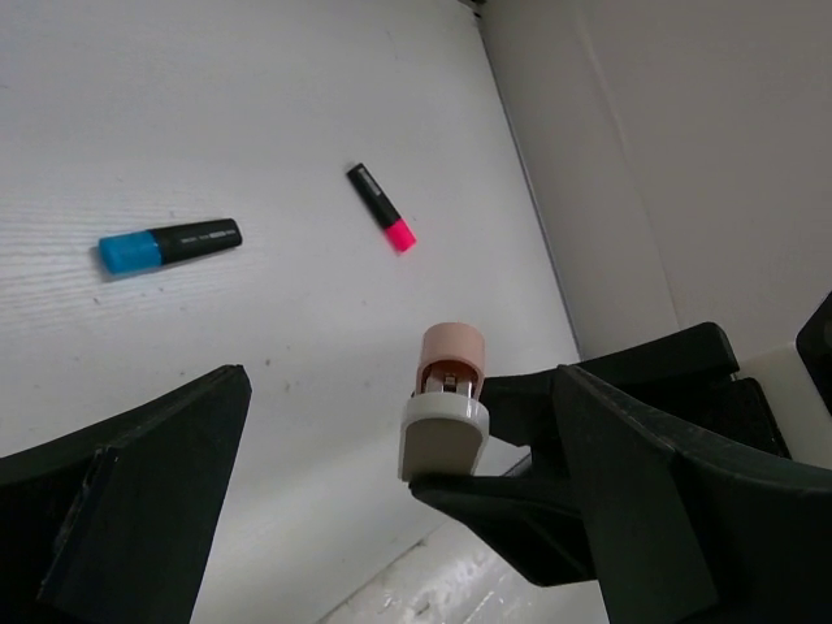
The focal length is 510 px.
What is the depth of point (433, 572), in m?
0.49
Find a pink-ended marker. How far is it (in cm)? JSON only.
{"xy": [381, 208], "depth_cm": 54.5}
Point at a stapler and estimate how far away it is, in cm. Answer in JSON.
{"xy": [445, 412], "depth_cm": 15.1}
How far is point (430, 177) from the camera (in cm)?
65.0
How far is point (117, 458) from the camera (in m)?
0.09
